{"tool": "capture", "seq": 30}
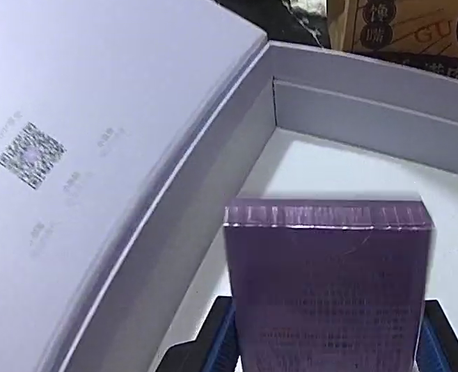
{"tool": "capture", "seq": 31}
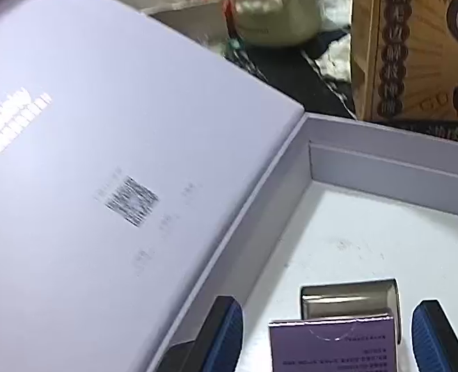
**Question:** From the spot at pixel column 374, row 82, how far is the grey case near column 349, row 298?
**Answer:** 12.3 centimeters

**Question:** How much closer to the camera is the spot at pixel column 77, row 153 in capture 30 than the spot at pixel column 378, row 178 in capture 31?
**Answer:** 11.3 centimeters

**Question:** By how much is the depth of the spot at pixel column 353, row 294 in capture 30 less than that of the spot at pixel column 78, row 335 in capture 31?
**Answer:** 6.0 centimeters

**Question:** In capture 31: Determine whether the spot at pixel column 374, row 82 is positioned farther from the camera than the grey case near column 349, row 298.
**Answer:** Yes

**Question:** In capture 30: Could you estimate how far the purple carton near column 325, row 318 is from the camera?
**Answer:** 10.5 centimeters

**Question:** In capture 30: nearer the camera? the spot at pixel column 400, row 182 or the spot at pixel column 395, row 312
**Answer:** The spot at pixel column 395, row 312

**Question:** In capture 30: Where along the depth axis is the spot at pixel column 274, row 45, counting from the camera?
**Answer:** 19.2 centimeters

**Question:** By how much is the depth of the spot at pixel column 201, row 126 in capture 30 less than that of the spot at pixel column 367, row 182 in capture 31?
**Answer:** 9.7 centimeters

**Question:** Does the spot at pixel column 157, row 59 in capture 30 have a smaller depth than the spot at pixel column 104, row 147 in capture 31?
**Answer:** Yes

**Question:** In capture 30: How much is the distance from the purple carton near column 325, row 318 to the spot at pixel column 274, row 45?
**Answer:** 13.3 centimeters

